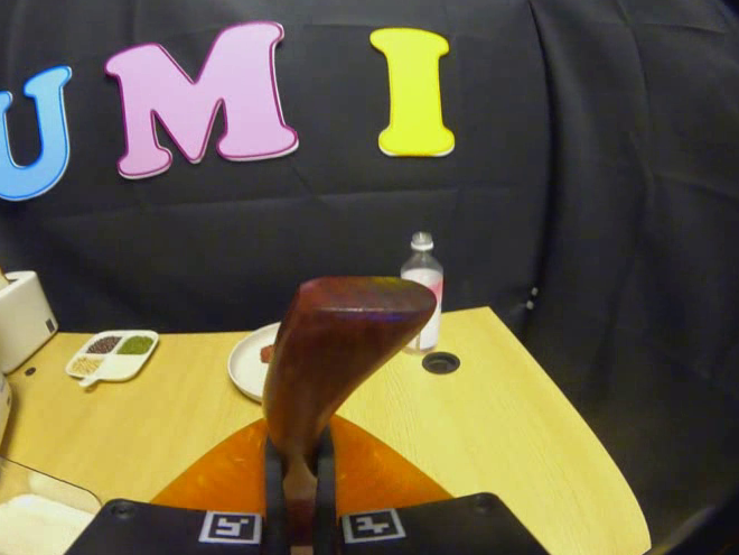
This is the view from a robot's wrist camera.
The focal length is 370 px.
Prompt: Is the spoon seen at column 334, row 354 farther from the camera than the spot at pixel column 234, row 391?
Response: no

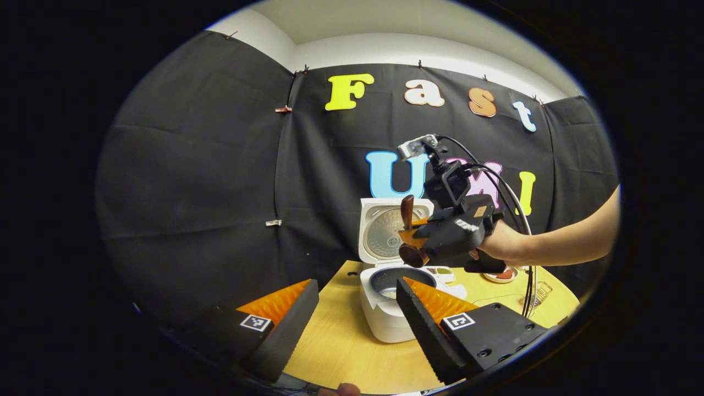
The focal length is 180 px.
Prompt: Is the white rice cooker seen at column 387, row 316 farther from the camera than the small divided dish seen at column 442, row 271?
Response: no

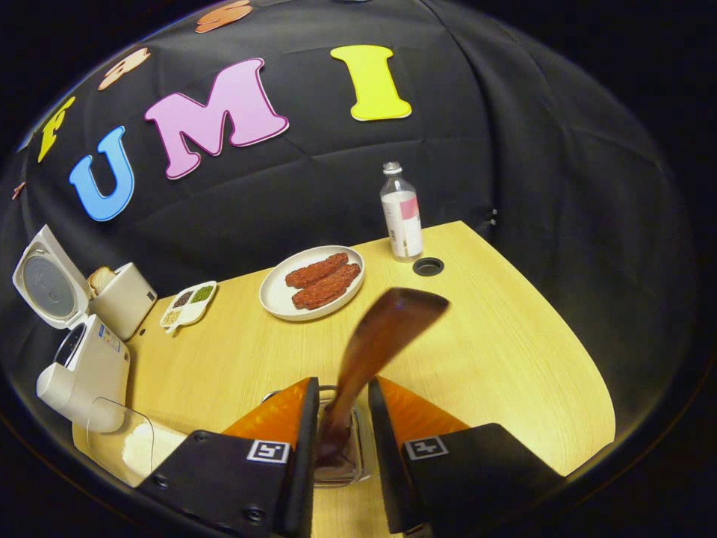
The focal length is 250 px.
Prompt: Is the bottle seen at column 402, row 217 farther from the camera than the spot at pixel column 147, row 220?
Response: no

